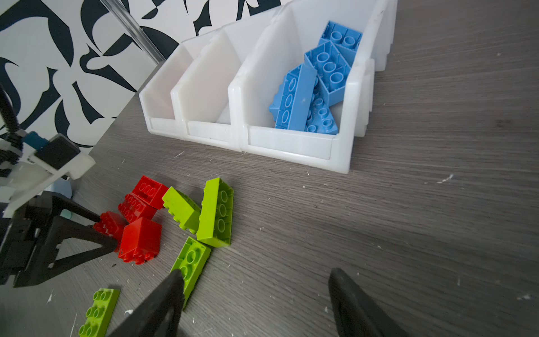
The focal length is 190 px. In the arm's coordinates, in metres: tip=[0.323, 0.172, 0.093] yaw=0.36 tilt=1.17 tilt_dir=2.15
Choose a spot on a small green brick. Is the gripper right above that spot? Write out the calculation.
Small green brick: at (193, 255)
Going straight down, the gripper lands at: (301, 294)
Error right in the image: about -0.112 m
Error up in the image: about 0.039 m
Image right, in the arm's axes = (cos(yaw), sin(yaw)) = (cos(0.36), sin(0.36)) = (0.936, 0.352)
Image up, in the arm's axes = (-sin(yaw), cos(yaw)) = (-0.352, 0.936)
Move = error right * image right + error up * image up = -0.112 * (0.936, 0.352) + 0.039 * (-0.352, 0.936) = (-0.119, -0.003) m
New position = tip + move = (0.323, 0.172) + (-0.119, -0.003) = (0.204, 0.169) m
Distance to move = sqrt((-0.119)^2 + (-0.003)^2) = 0.119 m
Lined up (within 0.02 m)? 0.119 >= 0.02, so no
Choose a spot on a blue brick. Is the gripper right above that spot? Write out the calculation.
Blue brick: at (324, 57)
Going straight down, the gripper lands at: (301, 294)
Error right in the image: about 0.073 m
Error up in the image: about 0.204 m
Image right, in the arm's axes = (cos(yaw), sin(yaw)) = (cos(0.36), sin(0.36)) = (0.936, 0.352)
Image up, in the arm's axes = (-sin(yaw), cos(yaw)) = (-0.352, 0.936)
Move = error right * image right + error up * image up = 0.073 * (0.936, 0.352) + 0.204 * (-0.352, 0.936) = (-0.003, 0.217) m
New position = tip + move = (0.323, 0.172) + (-0.003, 0.217) = (0.320, 0.389) m
Distance to move = sqrt((-0.003)^2 + 0.217^2) = 0.217 m
Lined up (within 0.02 m)? 0.217 >= 0.02, so no
